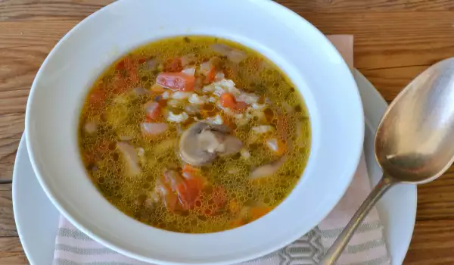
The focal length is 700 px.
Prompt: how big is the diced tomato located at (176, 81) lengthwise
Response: 2.6 centimetres

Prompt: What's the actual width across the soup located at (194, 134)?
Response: 15.2 centimetres

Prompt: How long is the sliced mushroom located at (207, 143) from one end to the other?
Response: 4.0 centimetres

